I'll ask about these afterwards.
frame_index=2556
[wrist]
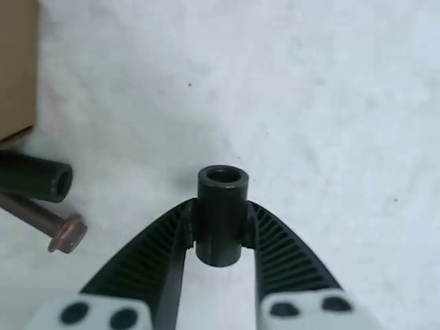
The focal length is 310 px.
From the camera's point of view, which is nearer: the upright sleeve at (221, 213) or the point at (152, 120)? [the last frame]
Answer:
upright sleeve at (221, 213)
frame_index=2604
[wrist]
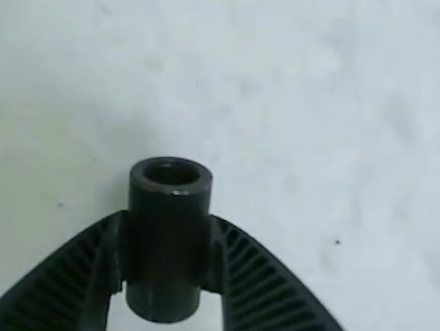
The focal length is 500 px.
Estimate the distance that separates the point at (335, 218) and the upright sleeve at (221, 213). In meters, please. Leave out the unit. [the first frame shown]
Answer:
0.072
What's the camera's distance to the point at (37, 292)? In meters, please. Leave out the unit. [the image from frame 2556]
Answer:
0.185
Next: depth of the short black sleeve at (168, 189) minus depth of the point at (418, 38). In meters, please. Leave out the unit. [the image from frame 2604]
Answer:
-0.020
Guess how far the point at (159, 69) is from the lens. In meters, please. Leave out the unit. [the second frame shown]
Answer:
0.129
